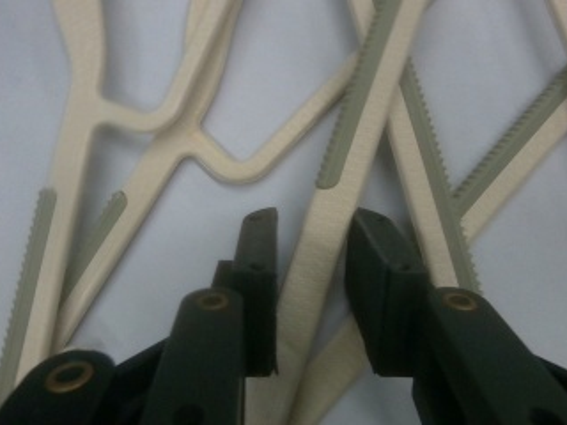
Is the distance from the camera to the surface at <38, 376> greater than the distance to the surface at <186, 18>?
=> no
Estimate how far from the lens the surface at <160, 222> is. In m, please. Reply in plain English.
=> Around 0.117 m.
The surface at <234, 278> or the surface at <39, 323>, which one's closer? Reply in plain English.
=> The surface at <234, 278> is closest.
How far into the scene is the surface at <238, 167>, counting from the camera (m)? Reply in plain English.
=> 0.117 m from the camera.
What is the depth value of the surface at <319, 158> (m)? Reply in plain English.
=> 0.119 m from the camera.
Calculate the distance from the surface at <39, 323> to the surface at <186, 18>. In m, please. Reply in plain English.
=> Straight line: 0.106 m.
